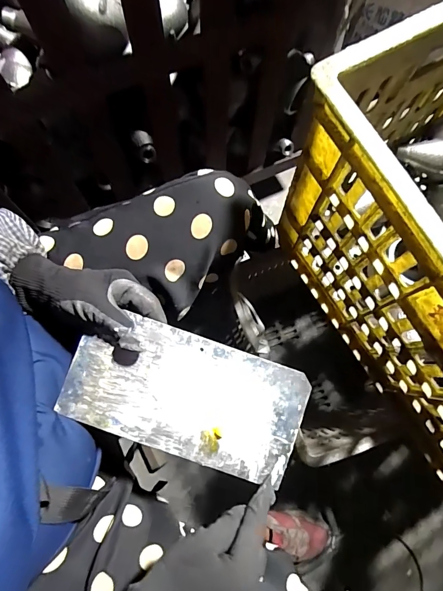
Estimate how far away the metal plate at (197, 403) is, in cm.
37.0
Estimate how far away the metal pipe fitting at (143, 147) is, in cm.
57.7
